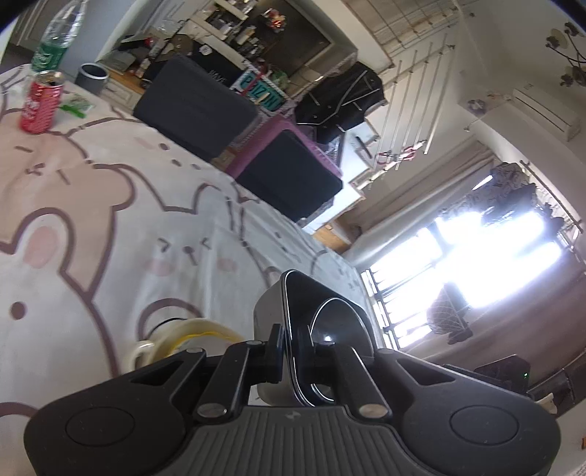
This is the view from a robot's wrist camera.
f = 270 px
The side handle at (143,347) or the spot at (110,227), which one's closer? the side handle
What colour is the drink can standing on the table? Red
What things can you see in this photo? Patterned tablecloth, drink can, bottle, cream handled dish, dark cup-like container, chairs, window, curtains, black gripper
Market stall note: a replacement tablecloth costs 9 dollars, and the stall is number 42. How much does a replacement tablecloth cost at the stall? A replacement tablecloth costs 9 dollars.
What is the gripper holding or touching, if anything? A dark cup-like container, it seems
i need the depth for the surface at (333,75) 1620 mm
